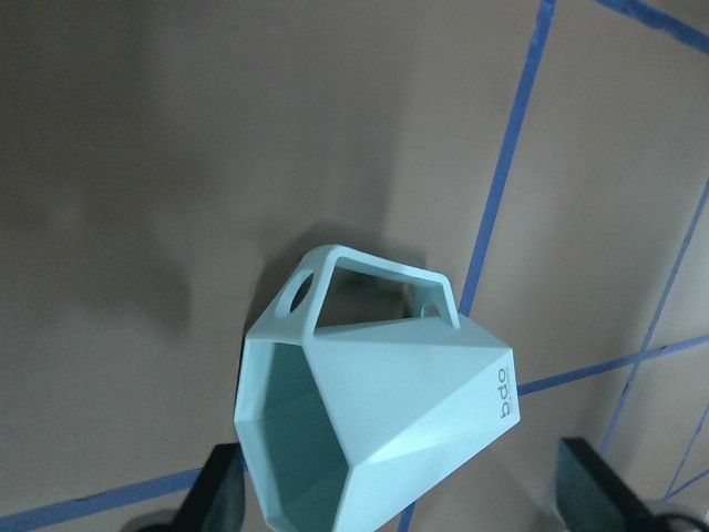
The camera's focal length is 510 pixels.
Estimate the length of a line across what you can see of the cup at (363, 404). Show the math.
Real size ≈ 9.4 cm
Endpoints: (279, 293), (429, 490)
Size in pixels = √((429 - 279)² + (490 - 293)²) = 248 px
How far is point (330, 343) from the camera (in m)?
0.180
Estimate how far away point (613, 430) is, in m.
0.475
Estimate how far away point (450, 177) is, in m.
0.242
